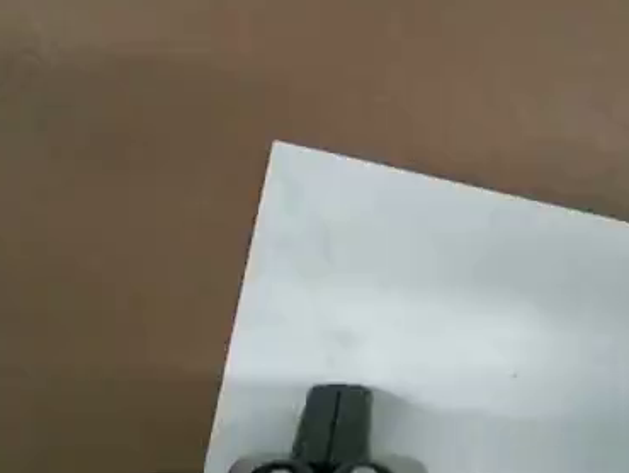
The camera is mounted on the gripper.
lens-to-surface at column 60, row 94 distance (millimeters): 149
lens-to-surface at column 181, row 249 distance (millimeters): 154
lens-to-surface at column 368, row 431 distance (millimeters): 130
lens-to-surface at column 2, row 148 distance (millimeters): 152
lens-to-surface at column 470, row 444 distance (millimeters): 160
lens-to-surface at column 186, row 290 distance (millimeters): 156
distance from camera to the surface at column 368, row 320 (millimeters): 155
3D distance between the surface at column 186, row 290 and the surface at column 470, row 444 (millimeters): 78
